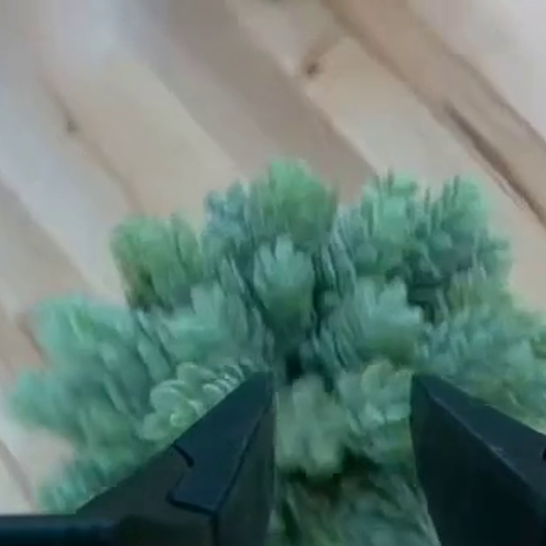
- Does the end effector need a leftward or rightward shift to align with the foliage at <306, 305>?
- Going by the photo, left.
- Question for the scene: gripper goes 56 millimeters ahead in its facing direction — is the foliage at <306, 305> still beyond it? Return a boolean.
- False
